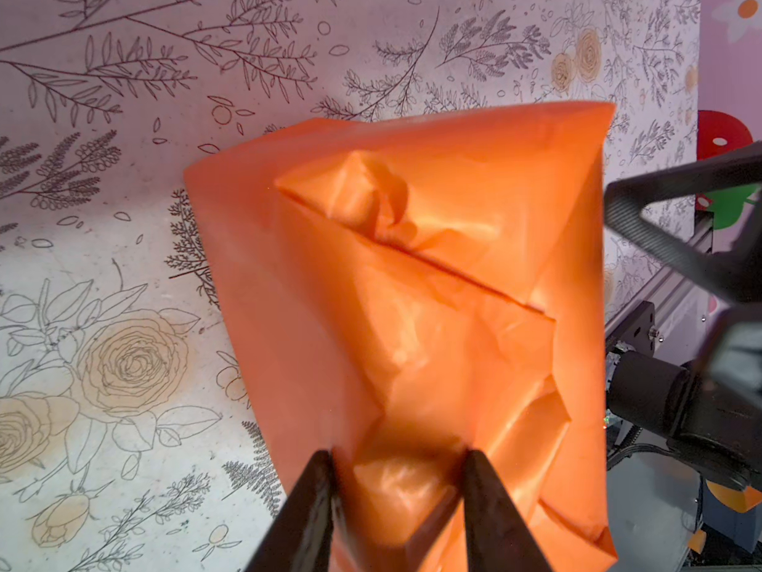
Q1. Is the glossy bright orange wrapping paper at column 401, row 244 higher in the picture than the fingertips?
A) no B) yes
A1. B) yes

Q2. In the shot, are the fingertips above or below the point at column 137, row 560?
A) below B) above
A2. B) above

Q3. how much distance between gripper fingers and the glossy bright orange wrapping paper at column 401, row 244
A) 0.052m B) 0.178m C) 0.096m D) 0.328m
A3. A) 0.052m

